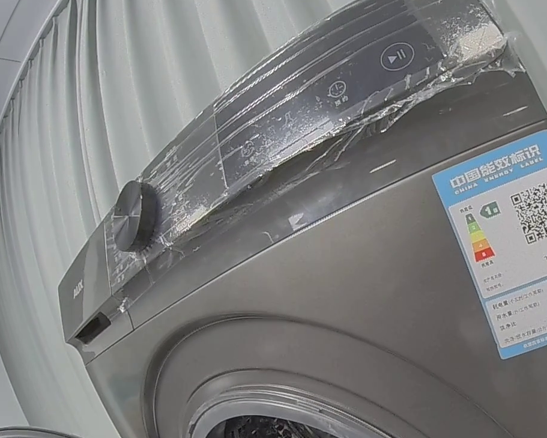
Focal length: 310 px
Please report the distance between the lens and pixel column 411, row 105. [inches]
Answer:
about 5.9in
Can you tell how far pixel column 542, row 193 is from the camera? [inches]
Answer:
about 4.6in
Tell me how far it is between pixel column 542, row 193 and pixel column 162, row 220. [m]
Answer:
about 0.268m
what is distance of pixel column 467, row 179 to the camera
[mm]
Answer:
about 140mm
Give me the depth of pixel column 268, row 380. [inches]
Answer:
about 9.2in
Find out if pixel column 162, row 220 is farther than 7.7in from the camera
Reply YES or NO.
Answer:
YES
